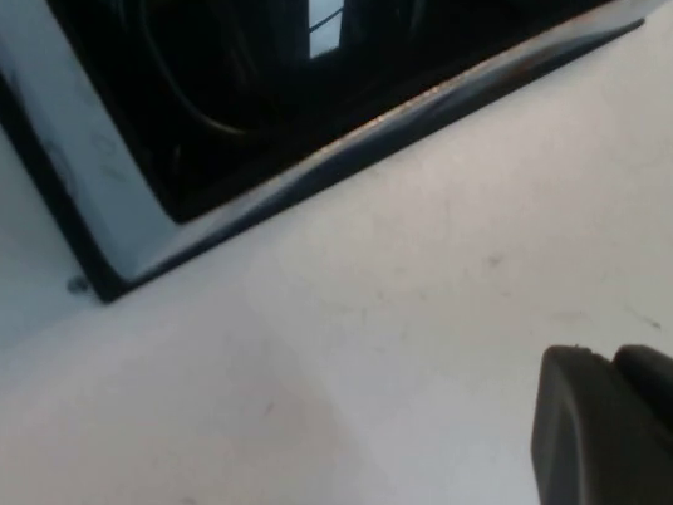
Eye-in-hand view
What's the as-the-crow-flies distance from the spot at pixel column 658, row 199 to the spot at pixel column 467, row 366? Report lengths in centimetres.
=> 7.8 cm
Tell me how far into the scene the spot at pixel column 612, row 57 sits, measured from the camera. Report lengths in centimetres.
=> 20.2 cm
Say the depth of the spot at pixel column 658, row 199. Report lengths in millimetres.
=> 197 mm
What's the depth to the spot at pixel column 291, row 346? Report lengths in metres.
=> 0.138 m
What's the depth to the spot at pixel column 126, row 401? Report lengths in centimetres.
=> 12.2 cm
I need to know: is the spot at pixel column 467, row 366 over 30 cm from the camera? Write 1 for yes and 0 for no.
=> 0
